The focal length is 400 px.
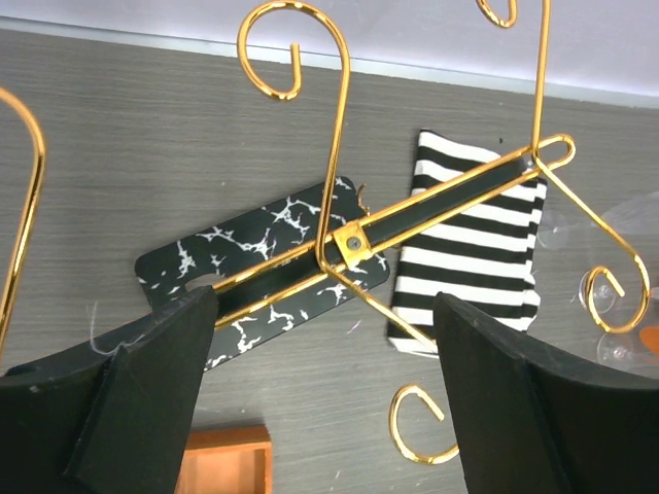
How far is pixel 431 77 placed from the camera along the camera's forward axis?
55.7 cm

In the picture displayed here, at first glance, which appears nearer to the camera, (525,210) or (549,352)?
(549,352)

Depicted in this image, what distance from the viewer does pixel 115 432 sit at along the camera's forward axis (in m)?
0.079

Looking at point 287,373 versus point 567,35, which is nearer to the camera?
point 287,373

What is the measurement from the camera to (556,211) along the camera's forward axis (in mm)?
590

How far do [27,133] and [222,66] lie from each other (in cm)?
22.0

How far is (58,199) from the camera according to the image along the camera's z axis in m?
0.417

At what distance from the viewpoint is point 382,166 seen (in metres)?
0.524

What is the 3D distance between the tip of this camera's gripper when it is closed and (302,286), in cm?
4.8

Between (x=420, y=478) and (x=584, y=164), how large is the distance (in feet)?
1.703

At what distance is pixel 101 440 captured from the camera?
0.074 m

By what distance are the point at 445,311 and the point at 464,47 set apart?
50.2cm

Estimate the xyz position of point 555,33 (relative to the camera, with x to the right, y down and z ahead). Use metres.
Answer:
(0.283, -0.270, 0.499)

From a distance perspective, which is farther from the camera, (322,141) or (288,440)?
(322,141)

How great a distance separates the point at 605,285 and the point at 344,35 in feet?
1.730

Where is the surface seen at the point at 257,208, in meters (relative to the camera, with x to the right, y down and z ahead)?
(-0.081, -0.046, 0.457)

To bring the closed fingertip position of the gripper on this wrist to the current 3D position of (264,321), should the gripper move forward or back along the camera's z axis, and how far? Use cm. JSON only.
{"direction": "forward", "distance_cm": 29.9}

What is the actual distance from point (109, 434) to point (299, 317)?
385mm

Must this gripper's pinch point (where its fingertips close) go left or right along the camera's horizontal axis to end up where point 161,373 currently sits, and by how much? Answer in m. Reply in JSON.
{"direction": "left", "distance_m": 0.040}

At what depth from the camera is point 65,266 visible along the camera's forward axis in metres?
0.414

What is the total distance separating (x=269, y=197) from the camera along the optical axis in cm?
48.0

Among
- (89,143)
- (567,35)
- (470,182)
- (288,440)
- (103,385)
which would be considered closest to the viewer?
(103,385)

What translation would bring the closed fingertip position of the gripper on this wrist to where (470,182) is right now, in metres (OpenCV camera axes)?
(0.082, -0.054, 0.079)

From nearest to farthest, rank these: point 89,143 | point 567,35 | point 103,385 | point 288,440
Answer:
point 103,385 → point 89,143 → point 288,440 → point 567,35

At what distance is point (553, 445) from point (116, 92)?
1.660ft

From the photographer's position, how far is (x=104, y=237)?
42.6 centimetres

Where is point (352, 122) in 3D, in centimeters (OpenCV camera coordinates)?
(2.9, -16.1, 51.7)
